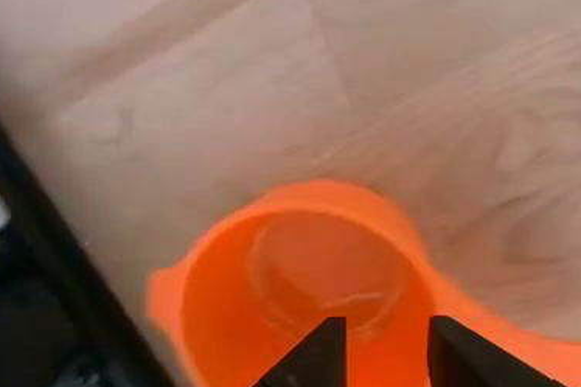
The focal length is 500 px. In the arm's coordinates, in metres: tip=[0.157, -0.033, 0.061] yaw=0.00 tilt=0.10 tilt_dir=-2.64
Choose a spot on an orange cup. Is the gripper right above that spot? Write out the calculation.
Orange cup: at (305, 302)
Going straight down, the gripper lands at: (386, 230)
Offset right in the image ≈ -0.029 m
Offset up in the image ≈ -0.028 m
Image right, in the arm's axes = (cos(yaw), sin(yaw)) = (cos(0.00), sin(0.00)) = (1.000, 0.000)
Image up, in the arm's axes = (-sin(yaw), cos(yaw)) = (0.000, 1.000)
Move = offset right · image right + offset up · image up = -0.029 · (1.000, 0.000) + (-0.028) · (0.000, 1.000) = (-0.029, -0.028) m
Target = tip + move = (0.157, -0.033) + (-0.029, -0.028) = (0.128, -0.061) m
Distance to move = √((-0.029)² + (-0.028)²) = 0.040 m
Lined up (within 0.02 m)? 0.040 ≥ 0.02, so no
